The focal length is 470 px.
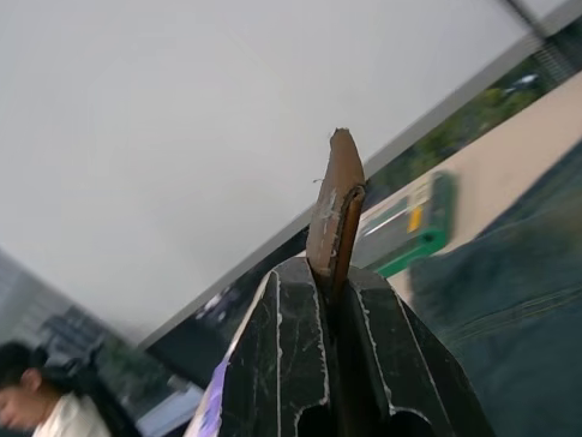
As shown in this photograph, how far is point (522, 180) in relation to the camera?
428 millimetres

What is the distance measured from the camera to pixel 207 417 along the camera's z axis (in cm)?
66.7

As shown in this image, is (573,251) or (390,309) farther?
(573,251)

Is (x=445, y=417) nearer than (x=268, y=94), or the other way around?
(x=445, y=417)

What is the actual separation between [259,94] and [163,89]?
0.186 metres

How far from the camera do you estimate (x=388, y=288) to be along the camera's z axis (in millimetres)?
79

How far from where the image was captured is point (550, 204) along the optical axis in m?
0.364

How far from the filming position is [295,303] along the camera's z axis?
7.3 cm

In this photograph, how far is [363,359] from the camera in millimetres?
68

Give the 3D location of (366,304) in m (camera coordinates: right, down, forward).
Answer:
(0.012, 0.014, 0.074)

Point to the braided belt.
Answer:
(333,216)

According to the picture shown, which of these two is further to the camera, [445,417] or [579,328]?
[579,328]

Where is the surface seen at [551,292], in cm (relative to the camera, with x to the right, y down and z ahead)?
(17.3, 4.9, 31.0)

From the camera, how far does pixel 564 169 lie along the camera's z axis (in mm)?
376

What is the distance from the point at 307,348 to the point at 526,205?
0.378m

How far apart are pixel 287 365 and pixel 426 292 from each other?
38.1 cm

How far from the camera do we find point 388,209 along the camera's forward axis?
23.42 inches

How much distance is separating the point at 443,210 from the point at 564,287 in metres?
0.192
